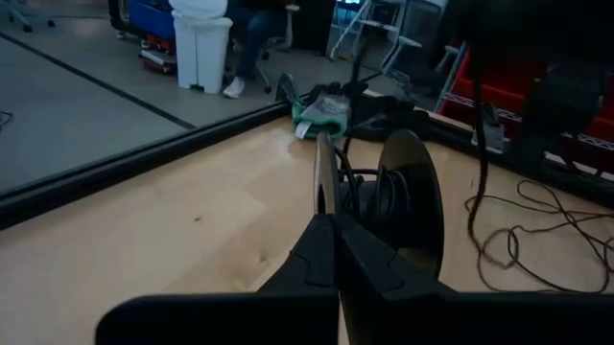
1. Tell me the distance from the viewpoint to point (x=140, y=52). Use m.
3.01 metres.
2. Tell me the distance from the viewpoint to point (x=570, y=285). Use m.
0.29 metres.
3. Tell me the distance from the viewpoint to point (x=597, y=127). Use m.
1.41 metres.
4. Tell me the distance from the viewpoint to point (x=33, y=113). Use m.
1.85 metres.
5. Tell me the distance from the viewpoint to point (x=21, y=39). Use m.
2.94 metres.
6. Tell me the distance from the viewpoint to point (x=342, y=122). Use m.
0.45 metres.
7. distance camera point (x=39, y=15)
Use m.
3.66 metres.
